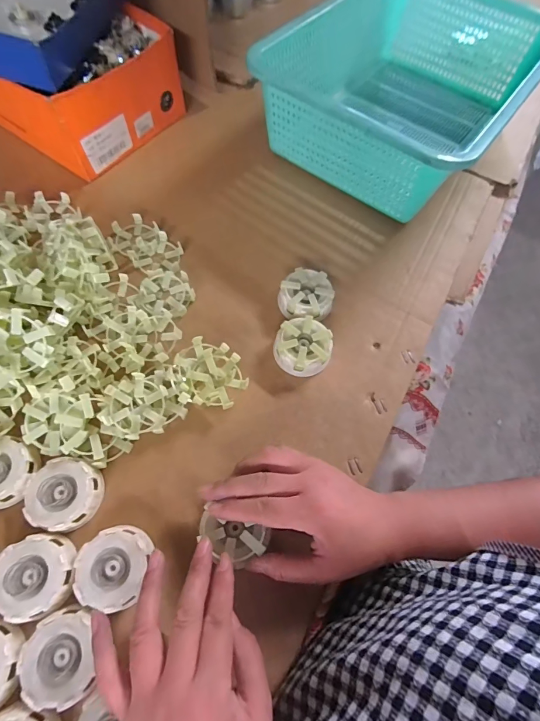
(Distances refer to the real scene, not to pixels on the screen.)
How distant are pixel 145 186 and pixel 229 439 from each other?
0.36 m

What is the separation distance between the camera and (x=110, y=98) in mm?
442

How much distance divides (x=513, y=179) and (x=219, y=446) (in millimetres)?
526

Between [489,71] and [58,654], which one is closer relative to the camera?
[58,654]

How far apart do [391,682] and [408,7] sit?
2.644 feet

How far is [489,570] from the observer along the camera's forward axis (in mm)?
246

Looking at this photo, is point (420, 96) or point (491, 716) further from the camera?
point (420, 96)

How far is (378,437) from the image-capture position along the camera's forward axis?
1.224 feet

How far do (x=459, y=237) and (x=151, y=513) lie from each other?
0.48m

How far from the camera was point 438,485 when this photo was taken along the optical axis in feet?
3.26

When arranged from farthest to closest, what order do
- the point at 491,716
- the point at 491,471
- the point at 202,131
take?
the point at 491,471, the point at 202,131, the point at 491,716

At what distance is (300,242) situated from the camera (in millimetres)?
462

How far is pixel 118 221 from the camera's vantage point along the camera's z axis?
463mm

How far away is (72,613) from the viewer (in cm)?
28.7

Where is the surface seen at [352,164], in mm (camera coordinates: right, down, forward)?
(100, -238, 446)

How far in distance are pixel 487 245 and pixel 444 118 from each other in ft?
0.73

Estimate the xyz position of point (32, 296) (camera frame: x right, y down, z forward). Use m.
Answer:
(-0.229, -0.062, 0.354)

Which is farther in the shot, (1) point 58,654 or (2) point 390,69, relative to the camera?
(2) point 390,69

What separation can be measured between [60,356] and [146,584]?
229mm

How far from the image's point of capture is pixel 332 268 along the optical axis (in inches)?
17.59

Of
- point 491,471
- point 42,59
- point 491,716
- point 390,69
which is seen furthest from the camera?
point 491,471

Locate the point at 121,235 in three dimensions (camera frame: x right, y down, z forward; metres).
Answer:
(-0.184, -0.155, 0.456)

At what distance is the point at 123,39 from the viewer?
467 mm
